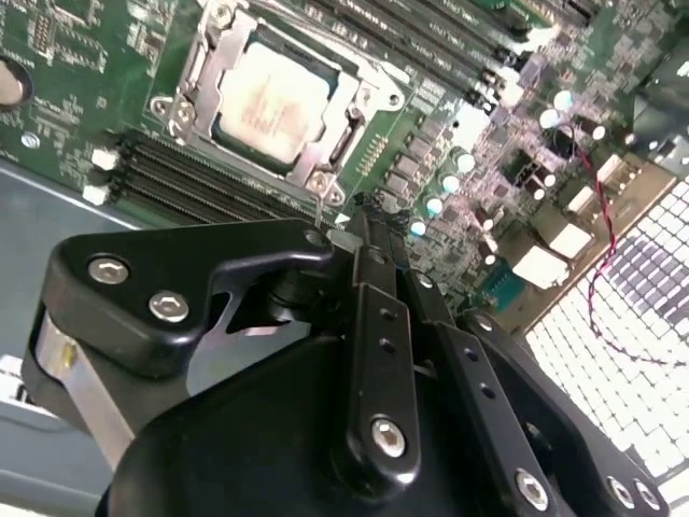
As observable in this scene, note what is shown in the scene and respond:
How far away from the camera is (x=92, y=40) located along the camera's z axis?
0.18 meters

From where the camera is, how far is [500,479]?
0.06 m

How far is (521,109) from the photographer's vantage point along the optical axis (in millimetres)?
198

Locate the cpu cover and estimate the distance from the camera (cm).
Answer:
[206,65], 18.4 cm

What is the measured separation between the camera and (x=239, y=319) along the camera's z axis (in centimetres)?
10.3

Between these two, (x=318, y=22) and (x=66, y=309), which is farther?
(x=318, y=22)

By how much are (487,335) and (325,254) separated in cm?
4.7

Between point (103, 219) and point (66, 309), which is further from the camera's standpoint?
point (103, 219)

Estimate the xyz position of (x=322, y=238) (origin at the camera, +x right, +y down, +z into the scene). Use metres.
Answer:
(-0.005, -0.005, 0.115)

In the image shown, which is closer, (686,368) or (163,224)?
(686,368)

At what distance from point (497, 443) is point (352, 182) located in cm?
16.5

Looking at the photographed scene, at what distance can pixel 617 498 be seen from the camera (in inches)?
2.94

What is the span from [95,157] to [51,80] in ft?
0.14

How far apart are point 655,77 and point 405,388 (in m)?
0.20

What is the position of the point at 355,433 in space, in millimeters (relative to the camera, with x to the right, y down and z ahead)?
(2, 25, 61)

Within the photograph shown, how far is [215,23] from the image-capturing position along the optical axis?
6.91 inches

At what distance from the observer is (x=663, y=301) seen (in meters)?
0.16

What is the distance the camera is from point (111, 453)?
6.7 centimetres
